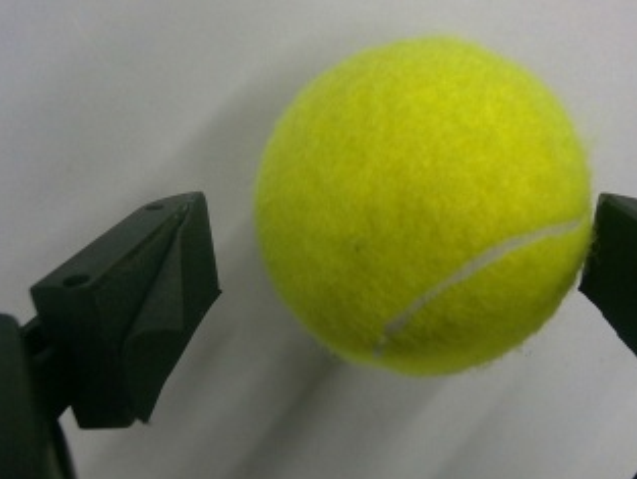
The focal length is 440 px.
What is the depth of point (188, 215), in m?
0.083
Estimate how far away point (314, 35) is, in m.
0.117
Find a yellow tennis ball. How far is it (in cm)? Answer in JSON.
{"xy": [422, 202], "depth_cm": 6.3}
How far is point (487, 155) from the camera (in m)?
0.063
